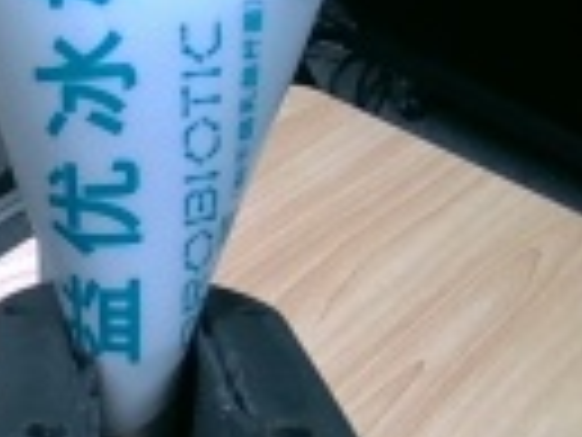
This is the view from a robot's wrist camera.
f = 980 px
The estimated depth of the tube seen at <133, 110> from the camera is 75 millimeters.
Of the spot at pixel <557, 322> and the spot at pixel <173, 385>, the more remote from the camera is the spot at pixel <557, 322>.
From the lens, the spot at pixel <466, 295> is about 480 millimeters away.
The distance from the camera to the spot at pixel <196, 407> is 95 millimeters.
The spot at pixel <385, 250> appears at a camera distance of 499 millimeters.
